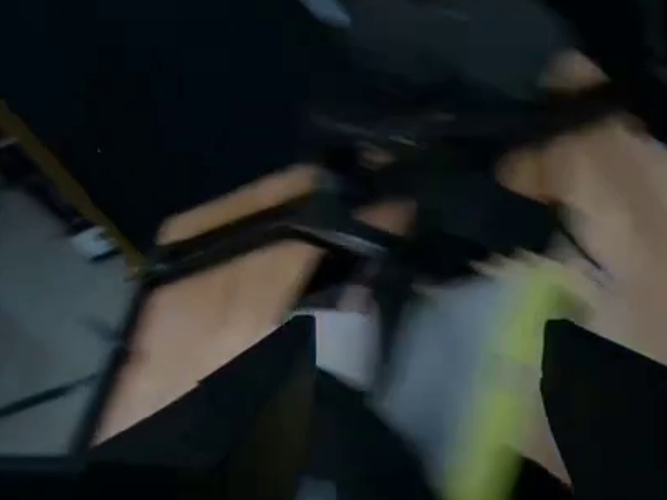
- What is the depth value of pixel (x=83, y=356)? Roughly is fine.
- About 260 cm.
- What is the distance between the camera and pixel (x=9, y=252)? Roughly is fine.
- About 407 cm.
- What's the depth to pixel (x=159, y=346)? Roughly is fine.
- About 74 cm.
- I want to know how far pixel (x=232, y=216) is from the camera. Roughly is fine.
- About 87 cm.
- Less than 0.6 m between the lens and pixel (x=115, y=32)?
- No.
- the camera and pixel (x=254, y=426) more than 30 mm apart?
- Yes.
